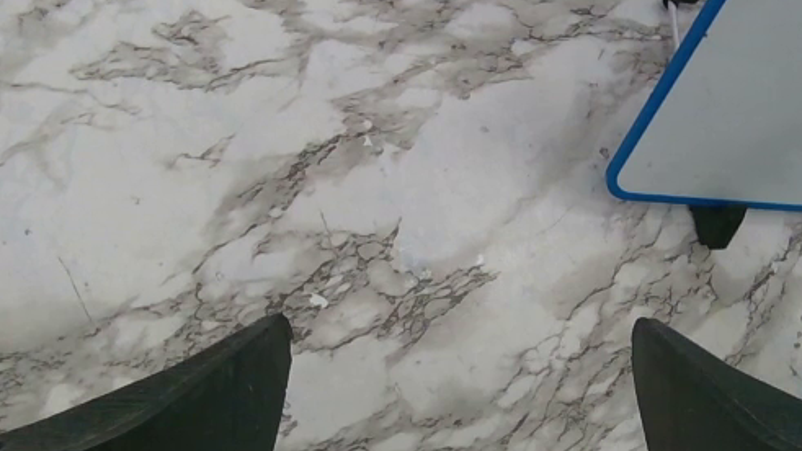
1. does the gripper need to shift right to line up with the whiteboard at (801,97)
Yes
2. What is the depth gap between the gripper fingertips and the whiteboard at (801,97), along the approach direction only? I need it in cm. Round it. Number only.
18
